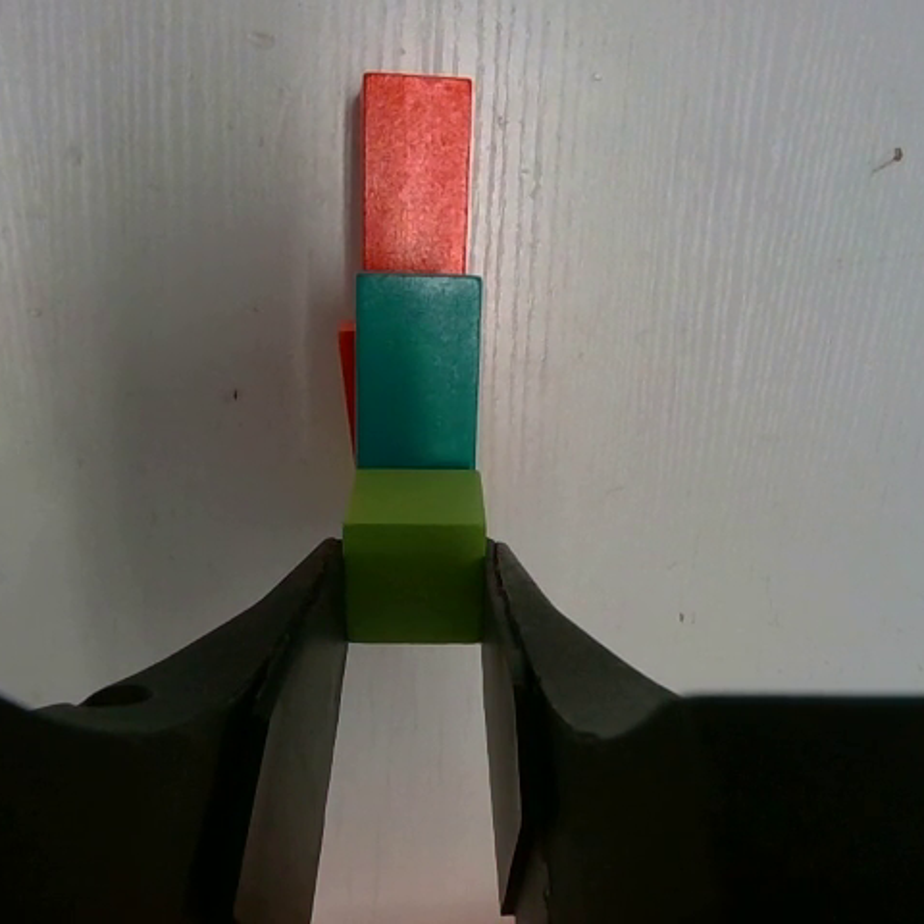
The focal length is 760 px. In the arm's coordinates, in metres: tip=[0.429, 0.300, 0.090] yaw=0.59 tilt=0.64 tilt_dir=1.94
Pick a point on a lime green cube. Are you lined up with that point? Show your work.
Lime green cube: at (416, 520)
Going straight down, the gripper lands at: (417, 557)
Error right in the picture ≈ -0.002 m
Error up in the picture ≈ 0.012 m
Picture right, in the arm's axes = (cos(yaw), sin(yaw)) = (cos(0.59), sin(0.59)) = (0.831, 0.556)
Picture up, in the arm's axes = (-sin(yaw), cos(yaw)) = (-0.556, 0.831)
Move = error right × picture right + error up × picture up = -0.002 × (0.831, 0.556) + 0.012 × (-0.556, 0.831) = (-0.008, 0.009) m
Target = tip + move = (0.429, 0.300) + (-0.008, 0.009) = (0.421, 0.309) m
Length of the move = √((-0.008)² + 0.009²) = 0.012 m
Lined up (within 0.02 m)? 0.012 < 0.02, so yes
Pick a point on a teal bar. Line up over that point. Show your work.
Teal bar: at (420, 322)
Going straight down, the gripper lands at: (417, 557)
Error right in the picture ≈ 0.003 m
Error up in the picture ≈ 0.045 m
Picture right, in the arm's axes = (cos(yaw), sin(yaw)) = (cos(0.59), sin(0.59)) = (0.831, 0.556)
Picture up, in the arm's axes = (-sin(yaw), cos(yaw)) = (-0.556, 0.831)
Move = error right × picture right + error up × picture up = 0.003 × (0.831, 0.556) + 0.045 × (-0.556, 0.831) = (-0.023, 0.039) m
Target = tip + move = (0.429, 0.300) + (-0.023, 0.039) = (0.406, 0.339) m
Length of the move = √((-0.023)² + 0.039²) = 0.045 m
Lined up to begin with (within 0.02 m)? 0.045 ≥ 0.02, so no
